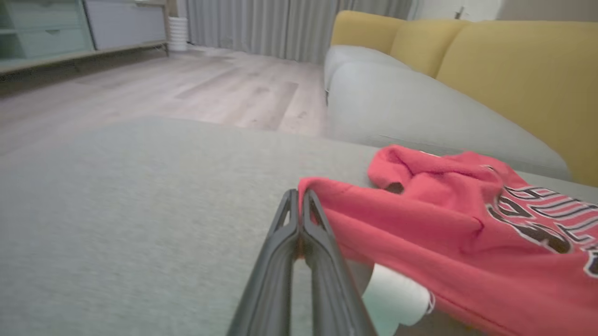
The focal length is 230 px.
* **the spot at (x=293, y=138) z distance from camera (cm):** 33.7
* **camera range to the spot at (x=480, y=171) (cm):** 22.4
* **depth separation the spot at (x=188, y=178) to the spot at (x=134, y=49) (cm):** 224.0
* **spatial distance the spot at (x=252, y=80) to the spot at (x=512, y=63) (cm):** 178.9
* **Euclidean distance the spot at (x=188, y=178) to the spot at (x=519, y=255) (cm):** 27.8
